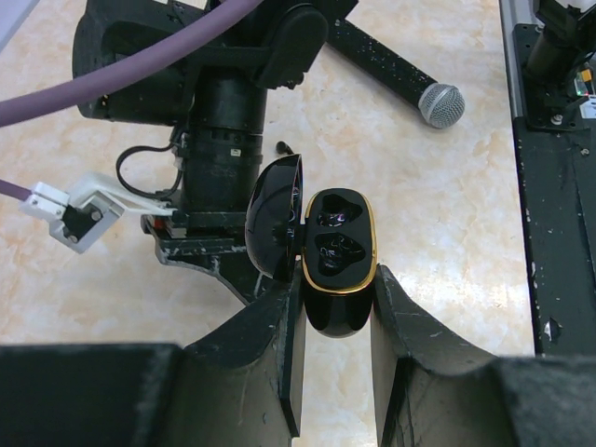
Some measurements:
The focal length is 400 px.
How far would I have to move to get from point [575, 351] to the charging case @ [339, 255] in a straight line?
approximately 36.3 centimetres
Tell me by how much point [575, 351] is farther from the camera than the charging case @ [339, 255].
approximately 23.6 centimetres
From where this photo was taken, how far away is point [550, 100]?
approximately 48.3 centimetres
Is point [346, 44] more in the foreground than point [538, 318]?
no
How distant is point [25, 304] from point [550, 100]?
approximately 64.0 centimetres
How much further away from here is point [292, 412] than point [150, 352]?
approximately 5.9 centimetres
Quick one: depth of point [25, 304]?
approximately 42.2 centimetres
How far from point [292, 412] is point [150, 352]?
approximately 6.9 centimetres
